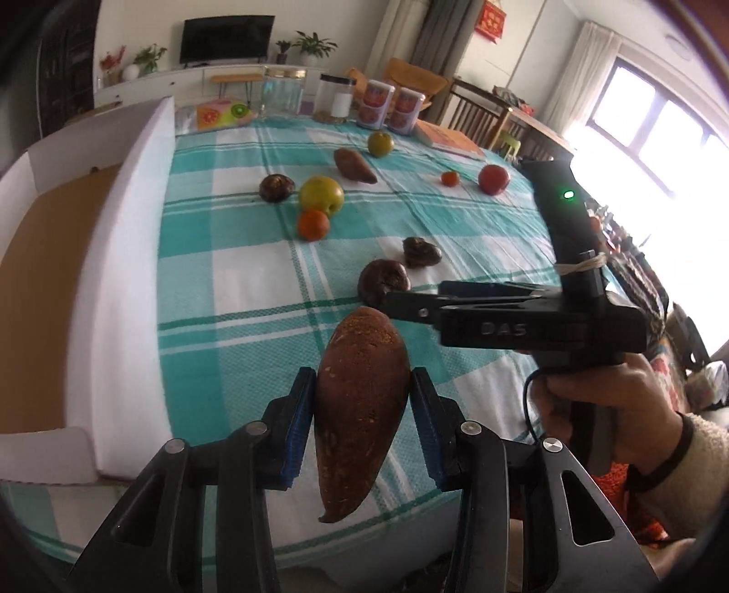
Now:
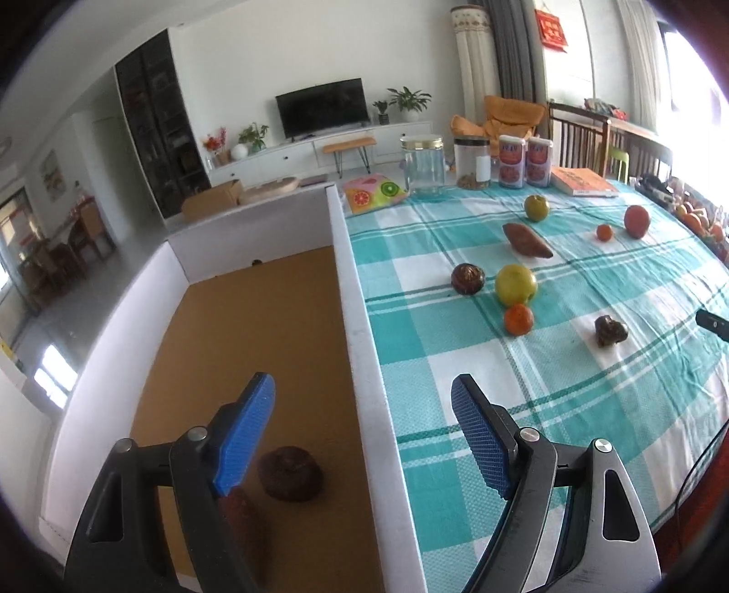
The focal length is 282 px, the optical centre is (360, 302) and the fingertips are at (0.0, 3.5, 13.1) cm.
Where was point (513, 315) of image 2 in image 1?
[305, 219]
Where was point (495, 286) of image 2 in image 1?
[300, 196]
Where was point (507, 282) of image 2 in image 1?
[308, 189]
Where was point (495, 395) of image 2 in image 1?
[270, 291]
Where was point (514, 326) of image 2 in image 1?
[305, 230]
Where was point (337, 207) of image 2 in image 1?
[160, 118]
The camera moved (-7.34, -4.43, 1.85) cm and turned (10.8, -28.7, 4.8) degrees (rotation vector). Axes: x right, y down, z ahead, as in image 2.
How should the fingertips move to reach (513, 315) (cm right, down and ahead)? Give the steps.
Same point in image 1: (305, 219)
Lens distortion: too large to triangulate
Depth ≈ 24.9 cm
Right of the camera ≈ 15.1 cm
Down from the camera ≈ 1.4 cm
From the fingertips = (right, down, depth) − fingertips = (15.1, 1.4, 24.9) − (0.0, 3.5, 13.1) = (15.1, -2.1, 11.8) cm
Between the fingers? no
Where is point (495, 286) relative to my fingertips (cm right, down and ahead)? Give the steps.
Same point in image 1: (300, 196)
Lens distortion: too large to triangulate
Depth ≈ 28.7 cm
Right of the camera ≈ 14.9 cm
Down from the camera ≈ -1.7 cm
From the fingertips = (right, down, depth) − fingertips = (14.9, -1.7, 28.7) − (0.0, 3.5, 13.1) = (14.9, -5.2, 15.6) cm
Between the fingers? no
